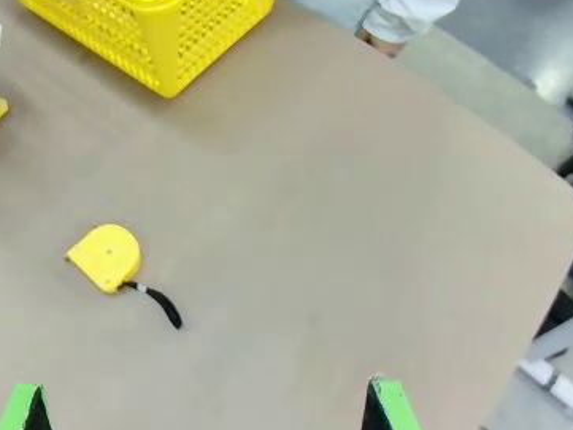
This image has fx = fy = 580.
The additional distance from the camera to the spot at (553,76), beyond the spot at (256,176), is 4.5 feet.
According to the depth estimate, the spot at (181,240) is 1.8 feet from the camera.
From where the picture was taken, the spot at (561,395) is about 4.7 feet away.
